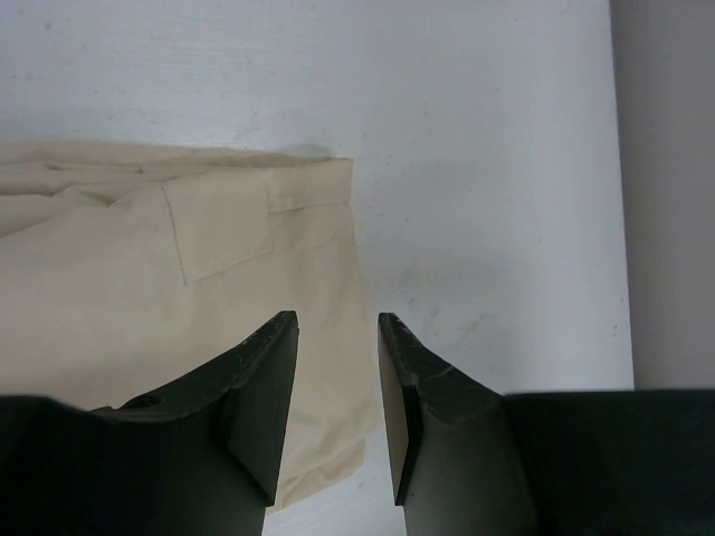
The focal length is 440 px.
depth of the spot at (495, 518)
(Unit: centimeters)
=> 4.4 cm.
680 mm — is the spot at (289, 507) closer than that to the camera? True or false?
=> True.
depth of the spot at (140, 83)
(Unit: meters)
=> 0.297 m.
